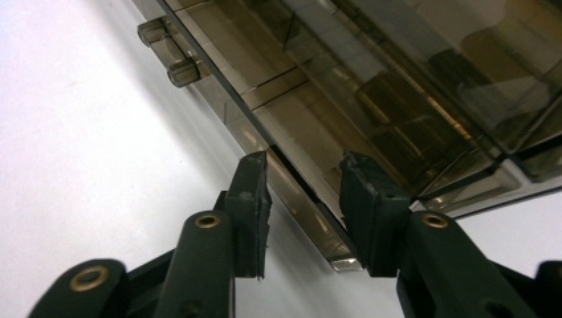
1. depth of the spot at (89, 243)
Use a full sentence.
The image puts the spot at (89, 243) at a depth of 107 millimetres.
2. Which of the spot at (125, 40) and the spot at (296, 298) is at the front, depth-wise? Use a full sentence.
The nearer to the camera, of the spot at (125, 40) and the spot at (296, 298), is the spot at (296, 298).
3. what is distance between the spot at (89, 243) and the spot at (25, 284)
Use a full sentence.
Taking depth into account, the spot at (89, 243) and the spot at (25, 284) are 22 millimetres apart.
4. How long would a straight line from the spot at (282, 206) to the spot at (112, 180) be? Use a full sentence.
Measured in 3D, the distance from the spot at (282, 206) to the spot at (112, 180) is 71 millimetres.
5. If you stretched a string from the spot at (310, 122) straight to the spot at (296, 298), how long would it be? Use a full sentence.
The 3D distance between the spot at (310, 122) and the spot at (296, 298) comes to 71 millimetres.
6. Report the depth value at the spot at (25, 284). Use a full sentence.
The range from the camera to the spot at (25, 284) is 99 millimetres.
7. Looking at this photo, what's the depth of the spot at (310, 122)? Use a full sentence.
The depth of the spot at (310, 122) is 122 millimetres.
